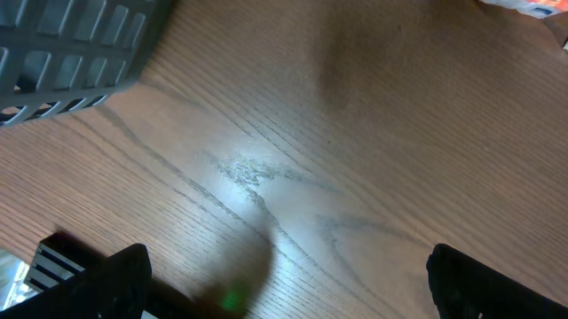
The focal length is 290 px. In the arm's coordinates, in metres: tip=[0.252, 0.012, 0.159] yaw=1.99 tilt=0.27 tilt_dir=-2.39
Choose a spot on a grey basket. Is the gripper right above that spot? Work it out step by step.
Grey basket: at (77, 42)
Going straight down, the gripper lands at: (302, 160)
Error right in the picture: about -0.121 m
Error up in the picture: about 0.084 m
Picture right, in the arm's axes = (cos(yaw), sin(yaw)) = (cos(1.99), sin(1.99)) = (-0.407, 0.913)
Picture up, in the arm's axes = (-sin(yaw), cos(yaw)) = (-0.913, -0.407)
Move = error right * picture right + error up * picture up = -0.121 * (-0.407, 0.913) + 0.084 * (-0.913, -0.407) = (-0.027, -0.145) m
New position = tip + move = (0.252, 0.012) + (-0.027, -0.145) = (0.225, -0.133) m
Distance to move = sqrt((-0.027)^2 + (-0.145)^2) = 0.147 m
Lined up (within 0.02 m)? 0.147 >= 0.02, so no
